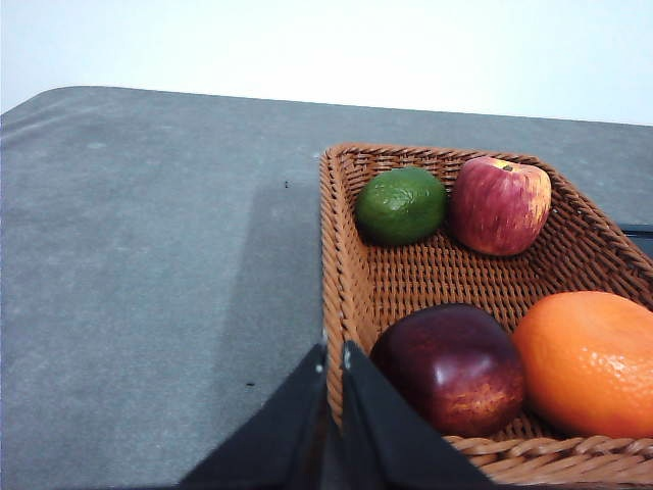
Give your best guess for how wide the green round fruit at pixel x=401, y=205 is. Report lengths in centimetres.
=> 7.2
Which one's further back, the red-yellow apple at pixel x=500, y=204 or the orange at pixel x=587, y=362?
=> red-yellow apple
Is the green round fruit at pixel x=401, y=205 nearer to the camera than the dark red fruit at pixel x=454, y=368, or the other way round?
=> dark red fruit
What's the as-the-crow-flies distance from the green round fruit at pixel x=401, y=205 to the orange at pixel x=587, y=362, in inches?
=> 6.5
